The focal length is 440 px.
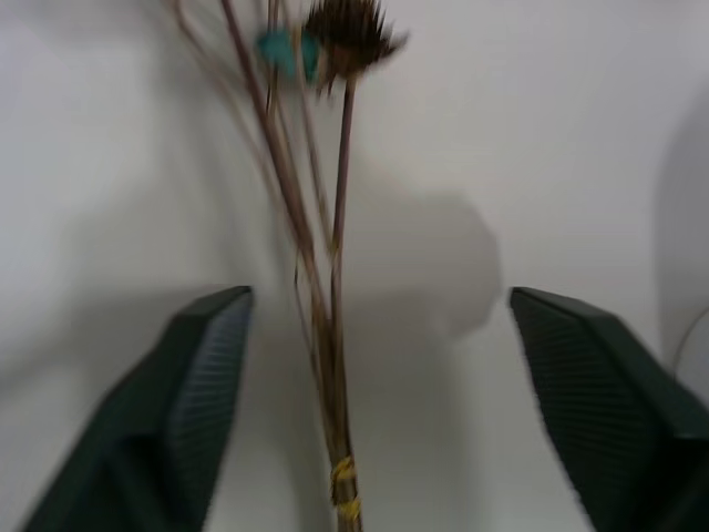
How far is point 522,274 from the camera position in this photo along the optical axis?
114 mm

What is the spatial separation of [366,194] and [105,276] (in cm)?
6.4

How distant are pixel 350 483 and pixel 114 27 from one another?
12.1 cm

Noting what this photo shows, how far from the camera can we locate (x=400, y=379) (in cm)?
10.6

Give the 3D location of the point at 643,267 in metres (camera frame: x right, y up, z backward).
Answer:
(0.080, 0.000, -0.119)

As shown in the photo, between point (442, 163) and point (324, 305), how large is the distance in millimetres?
47

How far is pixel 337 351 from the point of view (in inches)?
4.05

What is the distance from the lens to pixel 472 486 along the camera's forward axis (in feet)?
0.342

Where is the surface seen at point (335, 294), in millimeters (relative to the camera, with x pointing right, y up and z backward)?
(-4, -6, -104)

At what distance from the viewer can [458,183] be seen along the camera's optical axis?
0.111 m

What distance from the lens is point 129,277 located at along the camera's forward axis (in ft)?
0.334

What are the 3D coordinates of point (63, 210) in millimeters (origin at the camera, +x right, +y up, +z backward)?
(-68, 14, -100)

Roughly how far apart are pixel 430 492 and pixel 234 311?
0.206 feet

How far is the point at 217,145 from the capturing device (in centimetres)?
10.4

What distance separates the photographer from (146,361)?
2.67 inches

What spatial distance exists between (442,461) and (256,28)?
0.116m

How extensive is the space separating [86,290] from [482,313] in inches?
3.75

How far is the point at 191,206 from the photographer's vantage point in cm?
10.5
